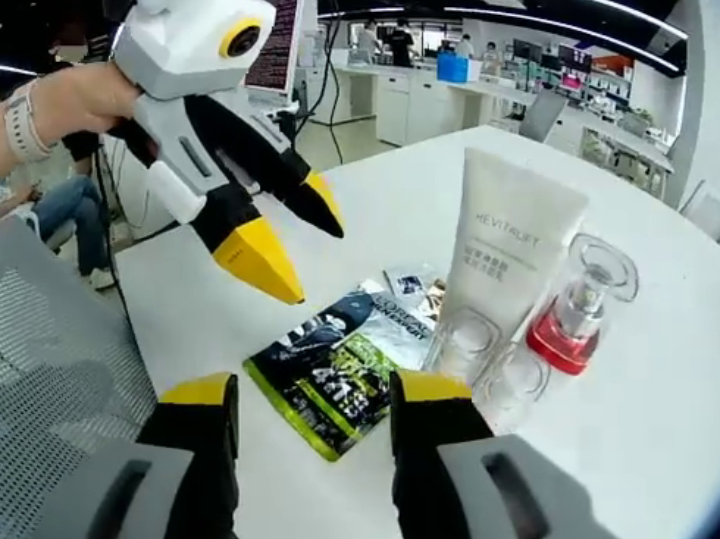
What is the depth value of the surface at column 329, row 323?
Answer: ~28.0 centimetres
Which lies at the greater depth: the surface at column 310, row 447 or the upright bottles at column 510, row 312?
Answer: The surface at column 310, row 447
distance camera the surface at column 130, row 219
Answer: ~141.4 centimetres
